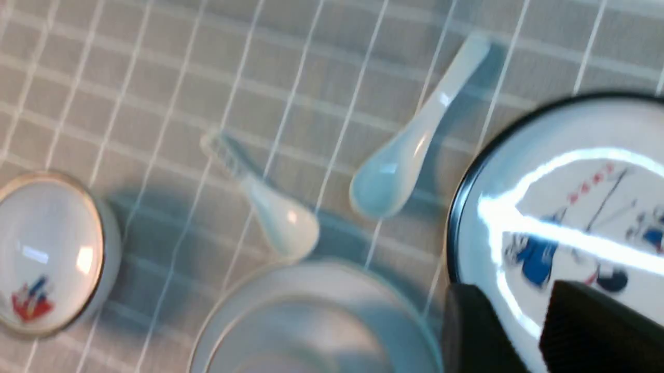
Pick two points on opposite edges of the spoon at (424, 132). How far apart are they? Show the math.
Actual size ≈ 13.4 cm
Opposite edges: (360, 214), (483, 59)
Apparent size = √((483 - 360)² + (214 - 59)²) = 198 px
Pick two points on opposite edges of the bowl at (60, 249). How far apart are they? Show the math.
Actual size ≈ 10.6 cm
Opposite edges: (60, 173), (60, 330)
Apparent size = 330 - 173 = 157 px
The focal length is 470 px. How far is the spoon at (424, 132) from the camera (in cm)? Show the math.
Distance from the camera = focal length × actual size / apparent size = 470 × 13.4 / 198 = 31.8 cm
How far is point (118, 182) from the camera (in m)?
0.375
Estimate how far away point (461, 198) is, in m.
0.295
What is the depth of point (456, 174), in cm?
31.5
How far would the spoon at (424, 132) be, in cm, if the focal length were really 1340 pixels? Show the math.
Distance from the camera = focal length × actual size / apparent size = 1340 × 13.4 / 198 = 90.7 cm
